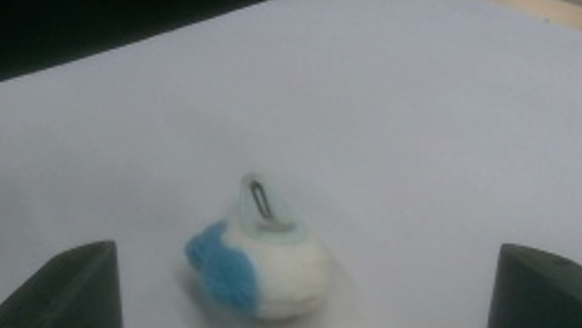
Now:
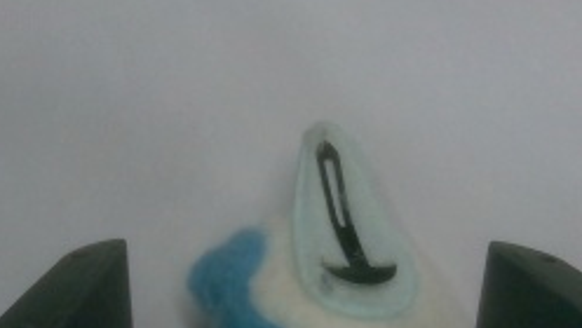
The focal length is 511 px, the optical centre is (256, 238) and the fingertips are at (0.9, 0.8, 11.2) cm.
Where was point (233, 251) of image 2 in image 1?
[209, 229]
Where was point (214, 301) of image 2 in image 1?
[202, 251]
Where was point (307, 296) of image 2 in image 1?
[250, 236]
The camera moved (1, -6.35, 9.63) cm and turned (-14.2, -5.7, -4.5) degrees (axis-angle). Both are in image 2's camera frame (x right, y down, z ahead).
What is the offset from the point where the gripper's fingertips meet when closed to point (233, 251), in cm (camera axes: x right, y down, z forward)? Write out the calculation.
In image 1: (209, 229)
Lens distortion: small
Without the rotation = (209, 229) rotated by (14.2, 5.7, 4.5) degrees = (265, 98)
Shift in y = 98 - 251 = -153 px
Pixels from centre = 98 - 238 = -140 px
Depth = (focal length * move down - pixels from centre * move ahead) / shift = (511 * (-6.35) - (-140) * 9.63) / (-153) = (-3244.85 - (-1348.2)) / (-153) = -1896.65 / (-153) = 12.4 cm
Right of the camera = (x - centre x) * depth / focal length = (233 - 256) * 12.4 / 511 = -0.6 cm
Down from the camera = (y - centre y) * depth / focal length = (251 - 238) * 12.4 / 511 = 0.3 cm
From the fingertips = (right, down, depth) - fingertips = (-0.6, 0.3, 12.4) - (0.9, 0.8, 11.2) = (-1.5, -0.5, 1.2) cm
Between the fingers? maybe
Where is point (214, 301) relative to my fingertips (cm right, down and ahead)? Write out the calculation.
In image 1: (202, 251)
Lens distortion: small
Without the rotation = (202, 251) rotated by (14.2, 5.7, 4.5) degrees = (257, 120)
Shift in y = 120 - 301 = -181 px
Pixels from centre = 120 - 238 = -118 px
Depth = (focal length * move down - pixels from centre * move ahead) / shift = (511 * (-6.35) - (-118) * 9.63) / (-181) = (-3244.85 - (-1136.34)) / (-181) = -2108.51 / (-181) = 11.6 cm
Right of the camera = (x - centre x) * depth / focal length = (214 - 256) * 11.6 / 511 = -1.0 cm
Down from the camera = (y - centre y) * depth / focal length = (301 - 238) * 11.6 / 511 = 1.4 cm
From the fingertips = (right, down, depth) - fingertips = (-1.0, 1.4, 11.6) - (0.9, 0.8, 11.2) = (-1.9, 0.6, 0.4) cm
Between the fingers? yes
